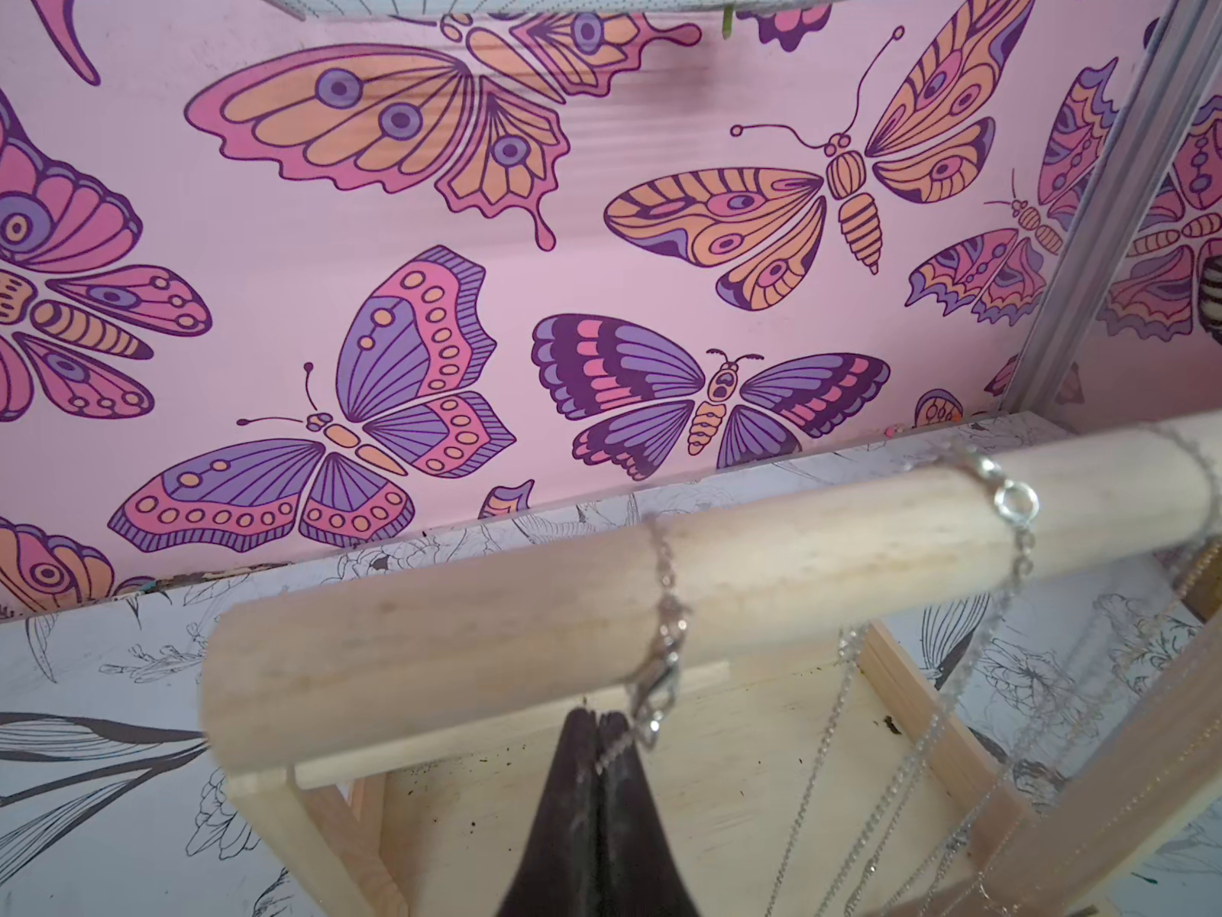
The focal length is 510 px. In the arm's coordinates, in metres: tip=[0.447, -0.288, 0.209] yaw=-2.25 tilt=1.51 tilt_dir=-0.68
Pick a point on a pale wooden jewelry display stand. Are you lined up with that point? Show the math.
Pale wooden jewelry display stand: pixel (360, 679)
Going straight down, the gripper lands at: (600, 739)
Gap right in the image ≈ -0.024 m
Gap up in the image ≈ -0.022 m, after correcting for the viewing angle (in raw pixels, the point is above the landing spot)
Image right, in the arm's axes = (cos(yaw), sin(yaw)) = (cos(-2.25), sin(-2.25)) = (-0.628, -0.778)
Image up, in the arm's axes = (-sin(yaw), cos(yaw)) = (0.778, -0.628)
Move = gap right × image right + gap up × image up = -0.024 × (-0.628, -0.778) + (-0.022) × (0.778, -0.628) = (-0.002, 0.032) m
Goal = tip + move = (0.447, -0.288) + (-0.002, 0.032) = (0.445, -0.256) m
Length of the move = √((-0.002)² + 0.032²) = 0.032 m
Lined up (within 0.02 m)? 0.032 ≥ 0.02, so no
